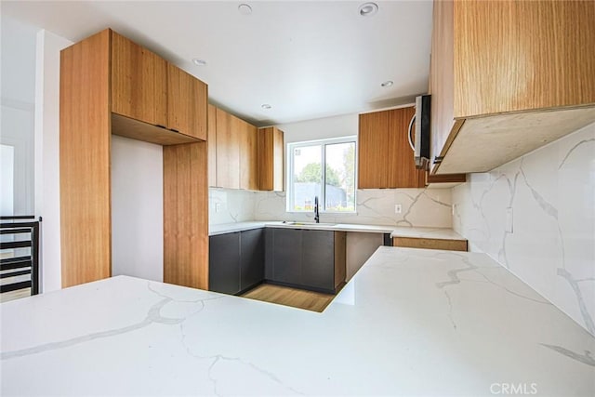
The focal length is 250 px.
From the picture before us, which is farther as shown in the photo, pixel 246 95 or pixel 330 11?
pixel 246 95

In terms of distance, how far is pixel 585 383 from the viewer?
42cm

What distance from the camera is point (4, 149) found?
12.2 ft

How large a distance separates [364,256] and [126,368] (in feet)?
10.6

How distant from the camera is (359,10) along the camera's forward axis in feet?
5.21

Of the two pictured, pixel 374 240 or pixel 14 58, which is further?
pixel 374 240

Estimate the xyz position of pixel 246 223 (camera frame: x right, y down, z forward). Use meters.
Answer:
(-0.74, 0.37, 3.59)

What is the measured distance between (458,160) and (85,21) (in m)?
2.45

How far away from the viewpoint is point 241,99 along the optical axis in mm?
2994

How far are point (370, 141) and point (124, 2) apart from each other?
2509mm

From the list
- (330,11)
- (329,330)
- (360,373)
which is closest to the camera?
(360,373)

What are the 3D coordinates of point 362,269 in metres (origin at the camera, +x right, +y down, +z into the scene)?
(0.30, 0.33, 1.15)

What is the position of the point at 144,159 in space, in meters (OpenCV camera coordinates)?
(-1.48, -0.38, 2.39)

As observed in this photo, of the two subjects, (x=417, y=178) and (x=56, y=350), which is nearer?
(x=56, y=350)

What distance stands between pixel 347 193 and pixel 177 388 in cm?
337

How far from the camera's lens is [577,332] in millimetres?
591

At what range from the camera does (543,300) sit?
2.53 feet

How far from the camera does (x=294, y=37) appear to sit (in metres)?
1.85

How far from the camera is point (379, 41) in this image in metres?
1.89

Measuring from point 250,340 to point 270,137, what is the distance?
339 cm

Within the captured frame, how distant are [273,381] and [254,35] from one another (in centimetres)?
210

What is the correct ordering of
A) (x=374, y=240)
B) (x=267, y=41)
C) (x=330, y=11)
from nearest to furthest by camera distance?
(x=330, y=11), (x=267, y=41), (x=374, y=240)

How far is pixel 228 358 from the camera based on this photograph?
0.47 meters
